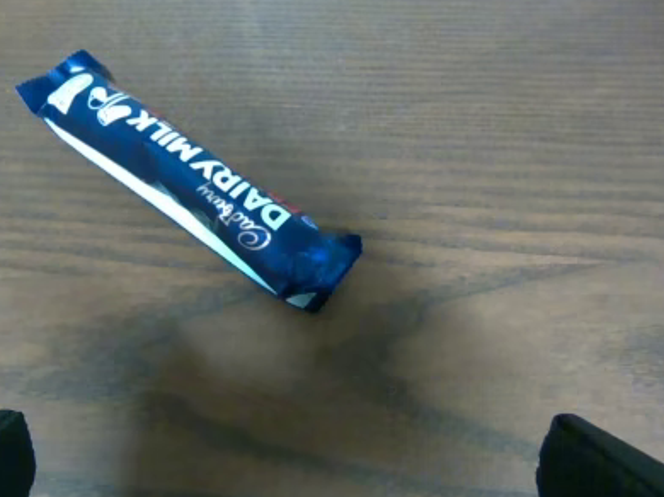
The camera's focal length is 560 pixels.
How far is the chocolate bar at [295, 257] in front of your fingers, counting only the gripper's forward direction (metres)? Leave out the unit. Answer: 0.099
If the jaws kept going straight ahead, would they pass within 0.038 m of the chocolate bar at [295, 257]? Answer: yep
